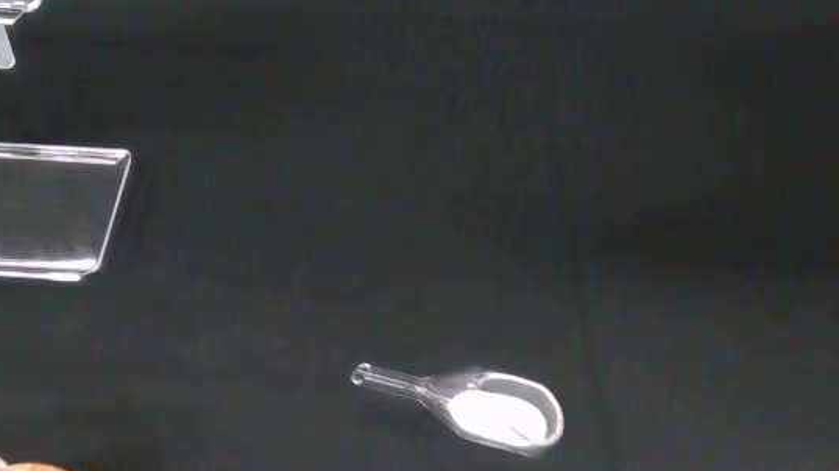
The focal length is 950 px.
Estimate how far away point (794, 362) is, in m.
0.518
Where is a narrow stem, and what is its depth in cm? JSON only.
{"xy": [382, 379], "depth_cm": 50.1}
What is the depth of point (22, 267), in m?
0.543
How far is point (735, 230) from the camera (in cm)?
58.2
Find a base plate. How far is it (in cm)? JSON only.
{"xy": [44, 200], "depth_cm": 57.7}
